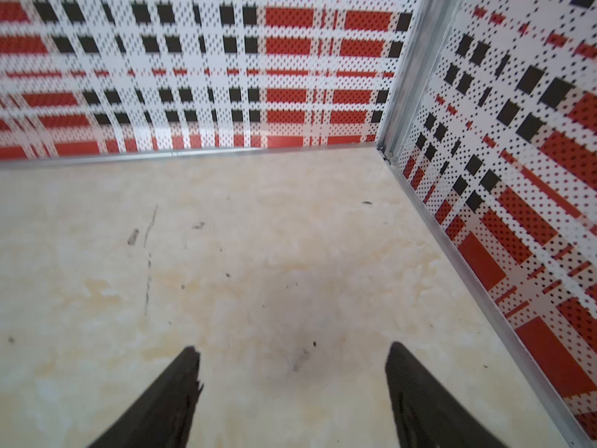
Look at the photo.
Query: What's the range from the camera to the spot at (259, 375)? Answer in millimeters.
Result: Roughly 219 millimeters from the viewpoint.
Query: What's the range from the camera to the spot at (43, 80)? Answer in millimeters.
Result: Roughly 341 millimeters from the viewpoint.
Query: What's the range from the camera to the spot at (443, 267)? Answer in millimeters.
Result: Roughly 303 millimeters from the viewpoint.
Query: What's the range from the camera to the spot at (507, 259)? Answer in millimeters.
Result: Roughly 312 millimeters from the viewpoint.
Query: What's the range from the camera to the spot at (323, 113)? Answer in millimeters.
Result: Roughly 446 millimeters from the viewpoint.
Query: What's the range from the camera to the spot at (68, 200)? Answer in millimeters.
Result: Roughly 325 millimeters from the viewpoint.
